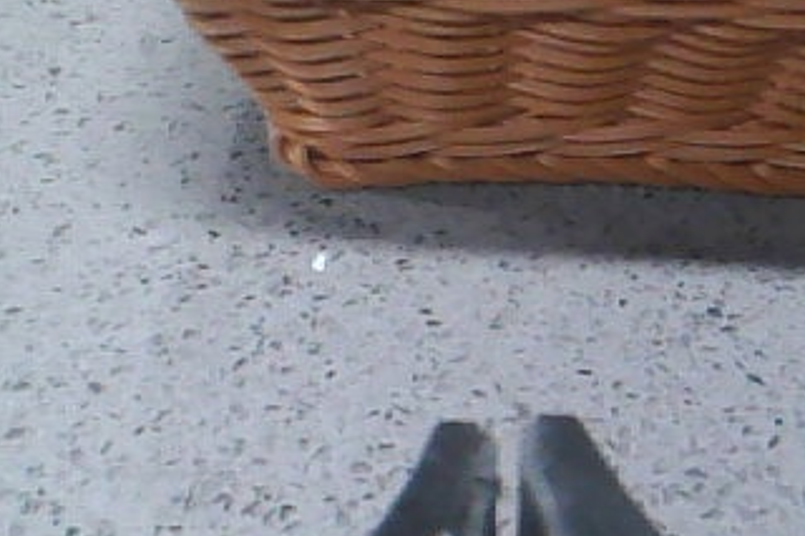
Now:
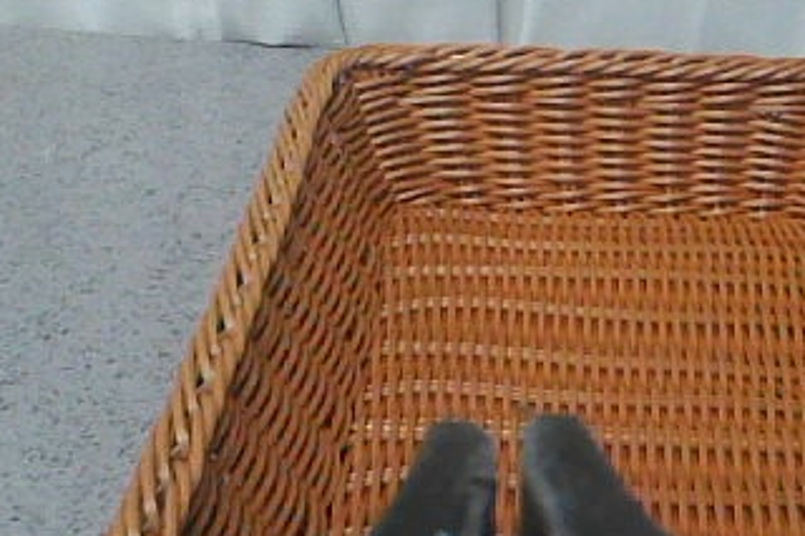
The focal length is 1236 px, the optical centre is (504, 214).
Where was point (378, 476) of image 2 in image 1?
out of view
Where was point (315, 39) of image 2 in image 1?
out of view
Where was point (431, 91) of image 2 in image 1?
out of view
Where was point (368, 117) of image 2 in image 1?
out of view
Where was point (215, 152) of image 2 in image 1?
out of view
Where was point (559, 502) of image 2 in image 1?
on the gripper
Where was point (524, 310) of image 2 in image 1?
out of view
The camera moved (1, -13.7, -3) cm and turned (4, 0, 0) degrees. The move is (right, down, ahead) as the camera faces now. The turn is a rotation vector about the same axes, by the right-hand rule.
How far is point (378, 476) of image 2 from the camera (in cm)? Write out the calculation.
Match in image 1: out of view, so can't triangulate
Depth ≈ 36.2 cm
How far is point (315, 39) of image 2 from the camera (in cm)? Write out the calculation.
Match in image 1: out of view, so can't triangulate
Depth ≈ 64.7 cm
